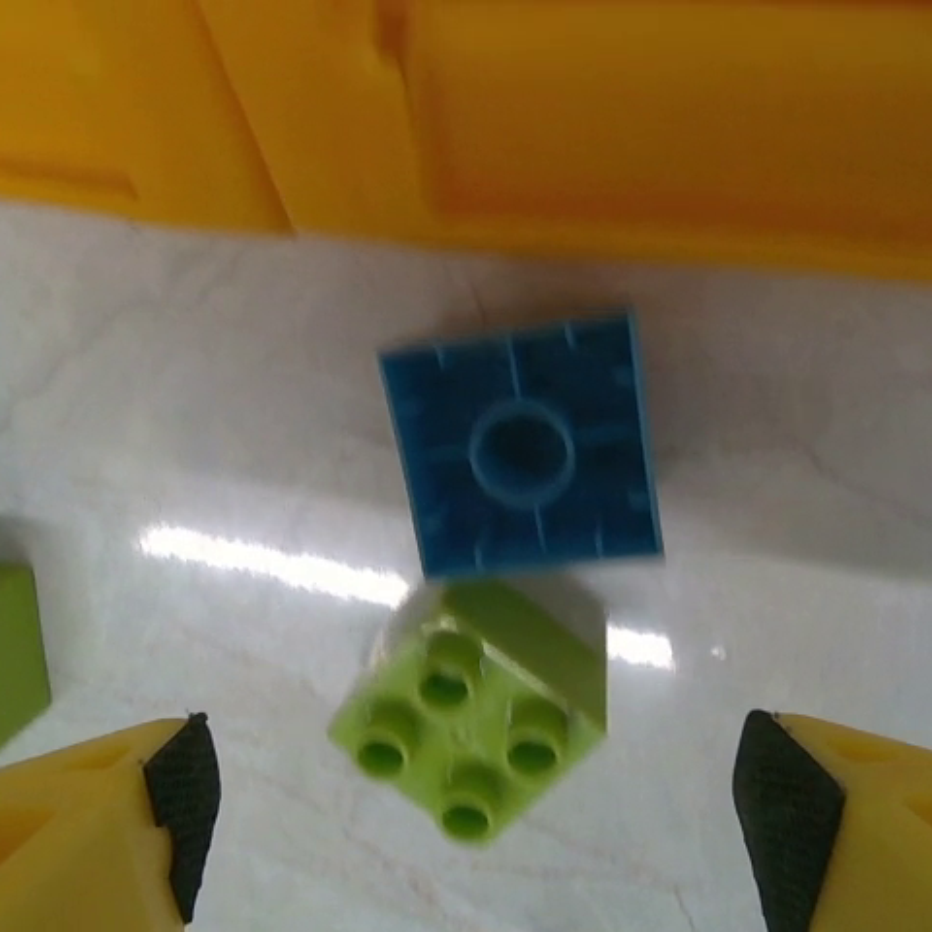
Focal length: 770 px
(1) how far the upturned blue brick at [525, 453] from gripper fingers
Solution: Approximately 3.8 cm.
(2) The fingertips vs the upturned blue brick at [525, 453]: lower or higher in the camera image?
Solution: Lower.
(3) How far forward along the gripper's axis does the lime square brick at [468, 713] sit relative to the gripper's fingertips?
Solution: Approximately 1.5 cm.
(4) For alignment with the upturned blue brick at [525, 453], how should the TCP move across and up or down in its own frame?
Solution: Right by 0.7 cm, up by 3.0 cm.
